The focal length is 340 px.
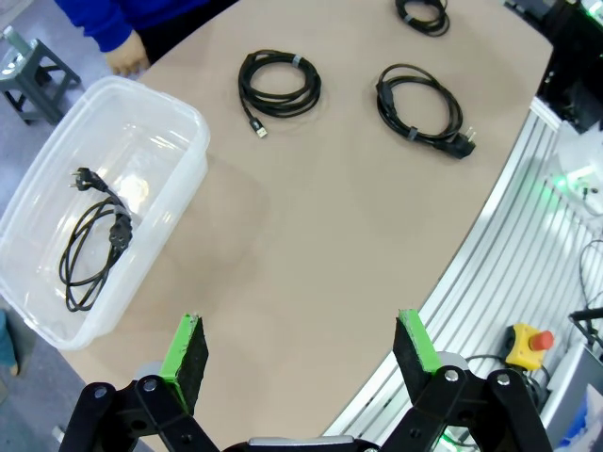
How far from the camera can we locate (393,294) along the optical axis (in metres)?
0.453

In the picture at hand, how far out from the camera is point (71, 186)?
0.428 meters

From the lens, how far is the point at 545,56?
0.604m

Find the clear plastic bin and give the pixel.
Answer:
(193, 173)

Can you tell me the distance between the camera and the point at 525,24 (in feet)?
2.063

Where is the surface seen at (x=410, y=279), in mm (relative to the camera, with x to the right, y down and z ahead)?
(155, 66, 459)

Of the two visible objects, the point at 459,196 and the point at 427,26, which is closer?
the point at 459,196

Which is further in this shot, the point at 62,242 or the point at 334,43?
the point at 334,43

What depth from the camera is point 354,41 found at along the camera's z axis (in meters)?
0.561

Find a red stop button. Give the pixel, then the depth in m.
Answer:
(529,345), 0.520 m

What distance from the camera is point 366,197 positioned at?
48.6 cm

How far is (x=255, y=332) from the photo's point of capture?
1.421ft

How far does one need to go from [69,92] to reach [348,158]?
1.872 metres

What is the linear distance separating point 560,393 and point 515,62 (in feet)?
2.352

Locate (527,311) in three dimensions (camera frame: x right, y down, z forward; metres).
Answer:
(0.485, 0.169, 0.602)

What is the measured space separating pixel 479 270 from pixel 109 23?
84.8 cm

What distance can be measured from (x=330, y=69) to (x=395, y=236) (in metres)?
0.306

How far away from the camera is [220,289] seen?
0.445 m

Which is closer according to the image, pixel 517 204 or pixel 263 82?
pixel 263 82
